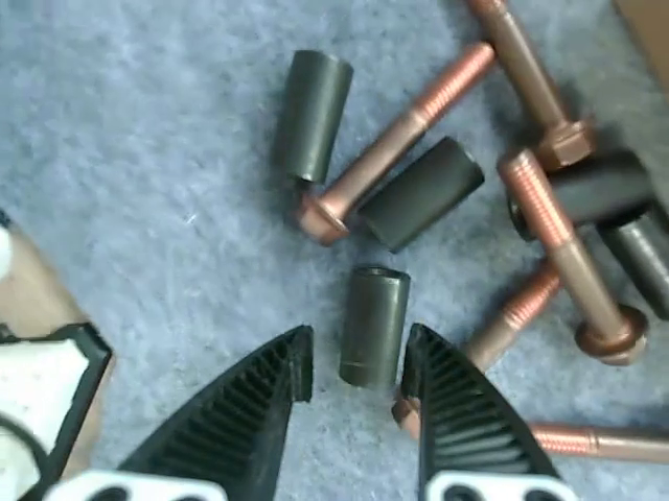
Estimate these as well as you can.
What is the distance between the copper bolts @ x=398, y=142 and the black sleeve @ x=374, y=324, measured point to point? That's roughly 5.3 cm.
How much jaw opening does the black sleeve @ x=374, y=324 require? Best guess: 1.8 cm.
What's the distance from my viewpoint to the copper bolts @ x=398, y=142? Maybe 13.6 cm.
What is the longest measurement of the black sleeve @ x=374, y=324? 3.6 cm, roughly.
